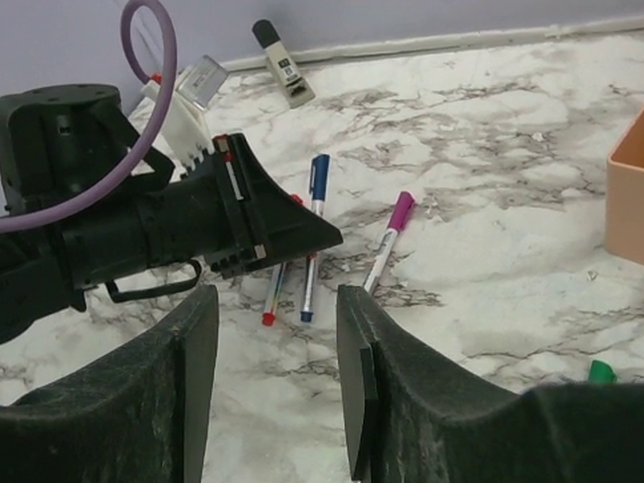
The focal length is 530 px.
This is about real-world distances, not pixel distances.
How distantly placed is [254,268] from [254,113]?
34.0 centimetres

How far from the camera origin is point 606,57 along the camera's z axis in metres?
0.497

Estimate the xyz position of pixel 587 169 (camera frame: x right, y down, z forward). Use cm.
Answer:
(21.2, -5.7, 42.3)

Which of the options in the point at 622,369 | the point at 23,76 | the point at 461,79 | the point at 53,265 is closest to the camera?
the point at 53,265

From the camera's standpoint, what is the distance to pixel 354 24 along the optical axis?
0.661 m

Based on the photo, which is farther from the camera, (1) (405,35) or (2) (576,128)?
(1) (405,35)

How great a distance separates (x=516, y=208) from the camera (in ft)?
1.387

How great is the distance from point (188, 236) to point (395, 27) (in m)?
0.439

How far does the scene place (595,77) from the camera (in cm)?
48.6

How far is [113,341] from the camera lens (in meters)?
0.489

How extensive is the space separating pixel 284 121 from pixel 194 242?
1.041 ft

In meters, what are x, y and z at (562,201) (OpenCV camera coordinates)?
(0.186, -0.031, 0.412)

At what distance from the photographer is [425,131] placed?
1.711 ft

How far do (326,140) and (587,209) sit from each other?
0.891ft

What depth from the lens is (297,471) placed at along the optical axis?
0.350 m

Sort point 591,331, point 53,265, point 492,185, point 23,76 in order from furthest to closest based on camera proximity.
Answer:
point 23,76 → point 492,185 → point 591,331 → point 53,265

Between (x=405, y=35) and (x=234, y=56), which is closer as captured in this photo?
(x=405, y=35)

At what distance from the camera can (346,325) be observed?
11.6 cm

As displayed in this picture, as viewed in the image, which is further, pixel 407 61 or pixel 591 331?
pixel 407 61

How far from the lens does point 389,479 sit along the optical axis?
68 millimetres

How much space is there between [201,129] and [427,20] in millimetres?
385

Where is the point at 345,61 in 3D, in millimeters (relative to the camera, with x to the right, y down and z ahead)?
(29, -229, 664)

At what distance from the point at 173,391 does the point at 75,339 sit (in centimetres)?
48.1
